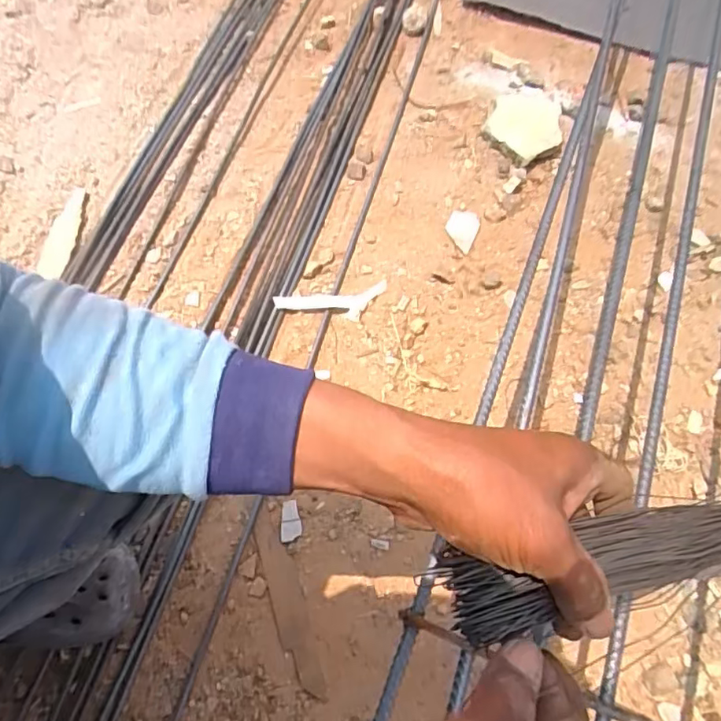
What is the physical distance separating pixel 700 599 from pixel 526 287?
38.2cm

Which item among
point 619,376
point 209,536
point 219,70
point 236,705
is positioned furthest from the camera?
point 219,70

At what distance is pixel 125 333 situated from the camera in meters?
0.26

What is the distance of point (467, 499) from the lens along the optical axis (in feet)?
0.78

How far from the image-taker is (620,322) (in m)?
0.72

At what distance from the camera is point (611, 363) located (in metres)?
0.70

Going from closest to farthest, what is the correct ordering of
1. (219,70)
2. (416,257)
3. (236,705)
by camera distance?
(236,705), (416,257), (219,70)

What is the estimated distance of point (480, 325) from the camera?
71.8 cm

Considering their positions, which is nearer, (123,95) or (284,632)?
(284,632)

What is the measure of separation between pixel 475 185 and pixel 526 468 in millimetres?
652

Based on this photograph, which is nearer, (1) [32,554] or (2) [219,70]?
(1) [32,554]

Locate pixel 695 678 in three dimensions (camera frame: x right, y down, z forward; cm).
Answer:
(33.5, 31.7, 55.9)

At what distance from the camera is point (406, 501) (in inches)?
9.91

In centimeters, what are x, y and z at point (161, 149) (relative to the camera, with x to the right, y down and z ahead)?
(-28.5, -30.3, 80.1)

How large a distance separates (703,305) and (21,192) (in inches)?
36.40

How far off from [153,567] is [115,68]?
722 millimetres

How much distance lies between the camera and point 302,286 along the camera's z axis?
0.73 meters

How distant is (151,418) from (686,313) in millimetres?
718

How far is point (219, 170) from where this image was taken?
79.7 cm

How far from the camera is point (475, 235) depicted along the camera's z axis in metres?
0.77

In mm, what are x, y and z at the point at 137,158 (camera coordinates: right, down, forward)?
(-316, -286, 793)

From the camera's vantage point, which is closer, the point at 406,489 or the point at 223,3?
the point at 406,489

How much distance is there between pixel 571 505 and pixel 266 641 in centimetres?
41.6
